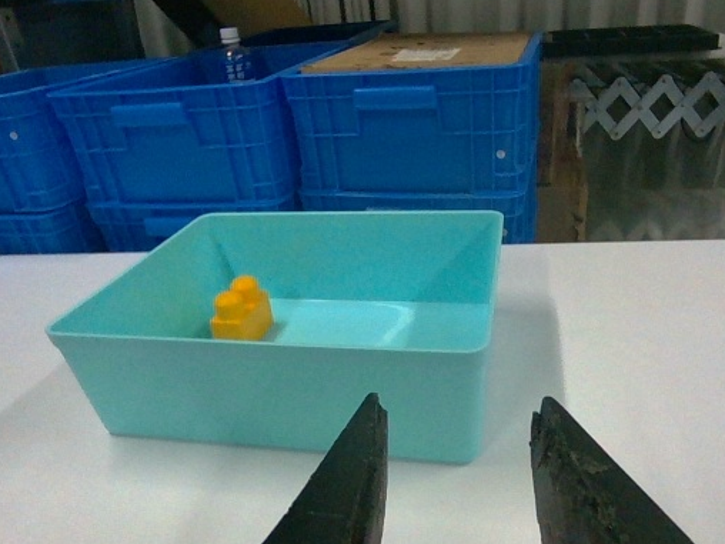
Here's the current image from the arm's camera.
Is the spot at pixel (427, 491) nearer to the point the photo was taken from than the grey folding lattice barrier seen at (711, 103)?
Yes
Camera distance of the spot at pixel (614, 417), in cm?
Around 40.8 cm.
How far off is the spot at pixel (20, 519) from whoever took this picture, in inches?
About 15.6 in.
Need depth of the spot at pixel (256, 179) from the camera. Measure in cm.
The camera is 76.9 cm from the spot at pixel (256, 179).
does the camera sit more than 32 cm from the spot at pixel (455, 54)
Yes
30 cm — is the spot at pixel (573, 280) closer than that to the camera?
No
